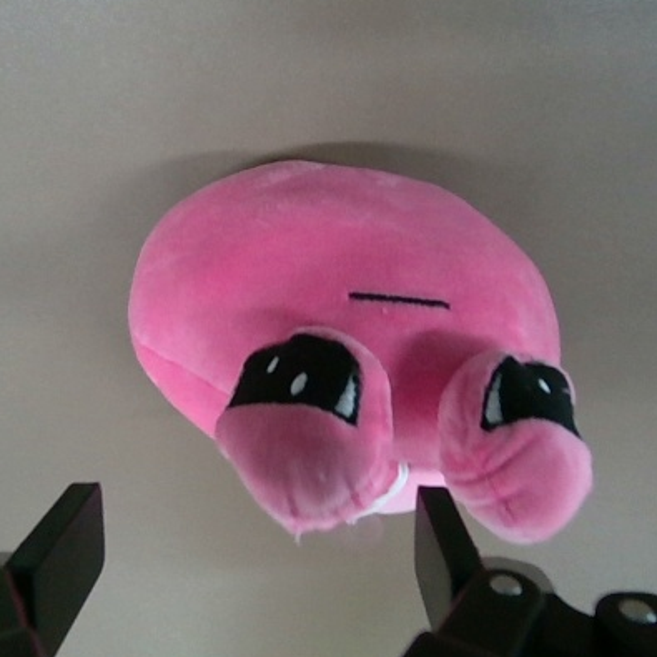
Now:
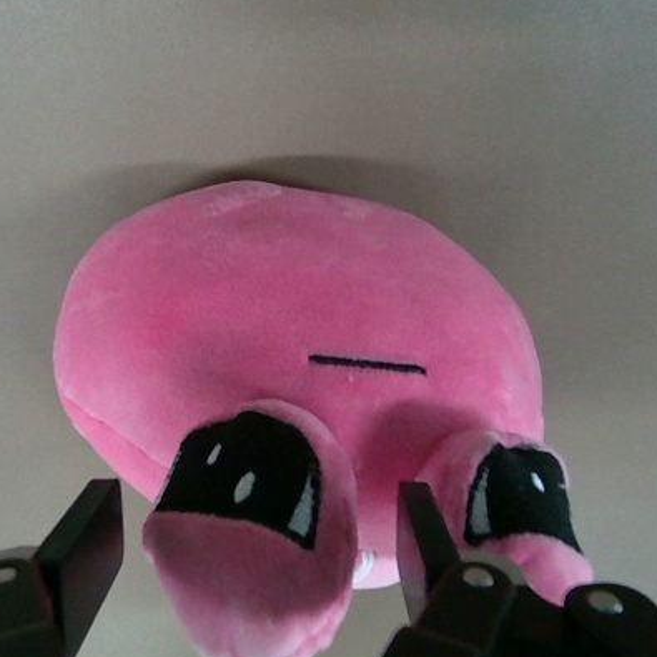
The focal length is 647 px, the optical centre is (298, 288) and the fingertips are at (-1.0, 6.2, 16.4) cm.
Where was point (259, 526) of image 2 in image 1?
[312, 407]
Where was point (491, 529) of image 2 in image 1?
[503, 418]
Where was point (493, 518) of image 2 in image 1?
[504, 410]
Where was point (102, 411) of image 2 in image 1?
[173, 352]
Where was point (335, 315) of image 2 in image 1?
[370, 260]
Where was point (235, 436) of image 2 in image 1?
[289, 350]
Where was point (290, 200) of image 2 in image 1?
[330, 173]
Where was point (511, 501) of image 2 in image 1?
[520, 397]
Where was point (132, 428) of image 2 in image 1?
[200, 363]
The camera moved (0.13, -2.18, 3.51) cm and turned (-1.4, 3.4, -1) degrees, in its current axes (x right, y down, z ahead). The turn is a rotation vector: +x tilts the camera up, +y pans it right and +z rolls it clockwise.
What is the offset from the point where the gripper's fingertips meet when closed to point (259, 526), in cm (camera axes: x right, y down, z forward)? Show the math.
Same point in image 1: (312, 407)
Lens distortion: small
Corrected for the turn = (312, 407) rotated by (1.4, -3.4, 1) degrees = (272, 391)
Disparity in y = 391 - 526 = -135 px
Pixels from centre = 391 - 288 = 103 px
Depth = (focal length × move down - pixels from centre × move ahead) / disparity = (647 × (-2.18) - 103 × 3.51) / (-135) = (-1410.46 - 361.53) / (-135) = -1771.99 / (-135) = 13.1 cm
Right of the camera = (x - centre x) × depth / focal length = (259 - 298) × 13.1 / 647 = -0.8 cm
Down from the camera = (y - centre y) × depth / focal length = (526 - 288) × 13.1 / 647 = 4.8 cm
Offset = (right, down, depth) - fingertips = (-0.8, 4.8, 13.1) - (-1.0, 6.2, 16.4) = (0.2, -1.4, -3.3) cm
Between the fingers? maybe
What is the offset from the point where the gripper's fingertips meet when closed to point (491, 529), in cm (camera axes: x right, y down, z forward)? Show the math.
Same point in image 1: (503, 418)
Lens distortion: small
Corrected for the turn = (503, 418) rotated by (1.4, -3.4, 1) degrees = (459, 403)
Disparity in y = 403 - 529 = -126 px
Pixels from centre = 403 - 288 = 115 px
Depth = (focal length × move down - pixels from centre × move ahead) / disparity = (647 × (-2.18) - 115 × 3.51) / (-126) = (-1410.46 - 403.65) / (-126) = -1814.11 / (-126) = 14.4 cm
Right of the camera = (x - centre x) × depth / focal length = (491 - 298) × 14.4 / 647 = 4.3 cm
Down from the camera = (y - centre y) × depth / focal length = (529 - 288) × 14.4 / 647 = 5.4 cm
Offset = (right, down, depth) - fingertips = (4.3, 5.4, 14.4) - (-1.0, 6.2, 16.4) = (5.3, -0.8, -2.0) cm
Between the fingers? no
